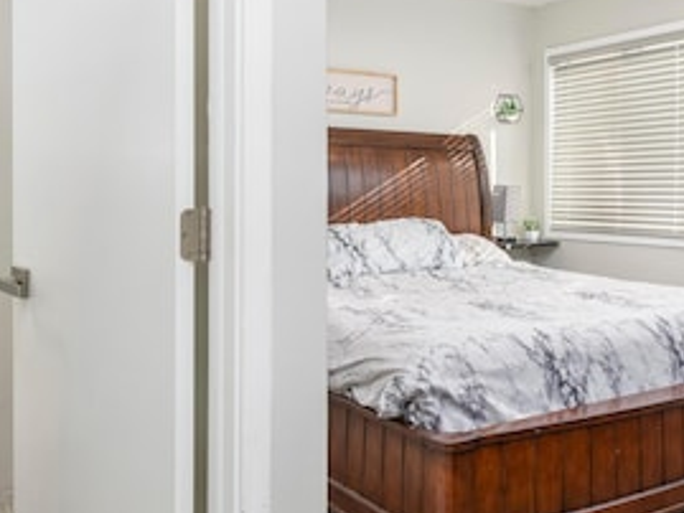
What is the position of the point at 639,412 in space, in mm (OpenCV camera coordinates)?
(963, 497, 2541)

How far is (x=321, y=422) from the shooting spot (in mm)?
1417

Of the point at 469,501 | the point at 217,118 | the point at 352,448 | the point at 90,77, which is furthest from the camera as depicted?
the point at 352,448

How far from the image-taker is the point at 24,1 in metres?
1.88

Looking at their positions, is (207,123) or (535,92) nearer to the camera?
(207,123)

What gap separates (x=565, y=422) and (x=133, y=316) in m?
1.44

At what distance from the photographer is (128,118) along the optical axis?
1.48 metres

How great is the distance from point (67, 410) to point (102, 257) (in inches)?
15.1

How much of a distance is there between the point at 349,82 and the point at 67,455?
3371mm

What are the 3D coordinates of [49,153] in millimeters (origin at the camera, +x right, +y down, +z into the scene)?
(-640, -234, 1792)

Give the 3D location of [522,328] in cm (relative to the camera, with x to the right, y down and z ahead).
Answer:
(60, 23, 261)

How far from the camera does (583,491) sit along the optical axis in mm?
2461

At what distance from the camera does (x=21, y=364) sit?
1.98 metres

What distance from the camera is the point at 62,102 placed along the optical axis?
1.72 meters

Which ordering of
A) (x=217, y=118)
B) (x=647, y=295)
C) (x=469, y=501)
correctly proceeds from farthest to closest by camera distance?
(x=647, y=295), (x=469, y=501), (x=217, y=118)

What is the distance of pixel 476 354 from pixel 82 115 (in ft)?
4.43

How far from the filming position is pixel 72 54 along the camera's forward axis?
5.50 ft

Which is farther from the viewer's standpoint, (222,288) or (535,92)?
(535,92)

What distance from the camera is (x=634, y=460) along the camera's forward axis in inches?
101

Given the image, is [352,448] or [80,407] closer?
[80,407]

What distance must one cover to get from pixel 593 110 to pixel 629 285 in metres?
1.91

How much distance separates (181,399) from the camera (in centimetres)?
138

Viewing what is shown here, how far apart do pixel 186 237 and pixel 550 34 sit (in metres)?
4.57
